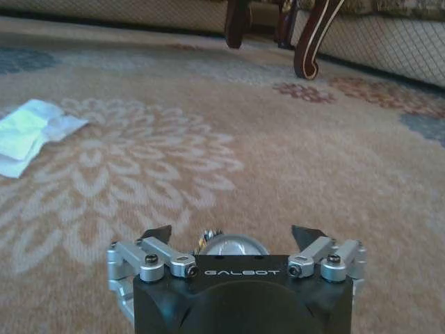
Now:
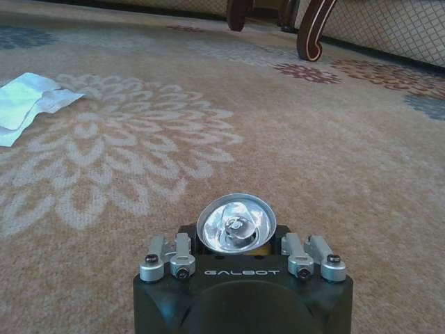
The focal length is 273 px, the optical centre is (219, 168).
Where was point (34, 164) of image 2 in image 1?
[41, 196]
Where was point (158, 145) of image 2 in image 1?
[161, 173]
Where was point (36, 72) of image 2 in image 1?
[41, 97]
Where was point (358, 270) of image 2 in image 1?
[359, 304]
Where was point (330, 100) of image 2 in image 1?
[328, 121]
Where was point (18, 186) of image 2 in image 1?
[26, 219]
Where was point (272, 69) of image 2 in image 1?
[270, 89]
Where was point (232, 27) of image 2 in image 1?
[230, 45]
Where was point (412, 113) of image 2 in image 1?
[408, 133]
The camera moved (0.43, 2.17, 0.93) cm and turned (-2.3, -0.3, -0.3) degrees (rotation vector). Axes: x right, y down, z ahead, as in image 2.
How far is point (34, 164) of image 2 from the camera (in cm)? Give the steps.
Same point in image 1: (41, 196)
Lens distortion: small
With the camera's turn undone = (41, 196) rotated by (2.3, 0.3, 0.3) degrees = (43, 184)
Shift in y = 184 - 164 = 20 px
Pixels from centre = 184 - 168 = 16 px
Depth = (focal length * move down - pixels from centre * move ahead) / shift = (273 * 2.17 - 16 * 0.93) / 20 = (592.41 - 14.88) / 20 = 577.53 / 20 = 28.9 cm
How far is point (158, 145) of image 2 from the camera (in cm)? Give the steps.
Same point in image 1: (161, 173)
Lens distortion: small
With the camera's turn undone = (161, 173) rotated by (2.3, 0.3, 0.3) degrees = (162, 162)
Shift in y = 162 - 145 = 17 px
Pixels from centre = 162 - 168 = -6 px
Depth = (focal length * move down - pixels from centre * move ahead) / shift = (273 * 2.17 - (-6) * 0.93) / 17 = (592.41 - (-5.58)) / 17 = 597.99 / 17 = 35.2 cm
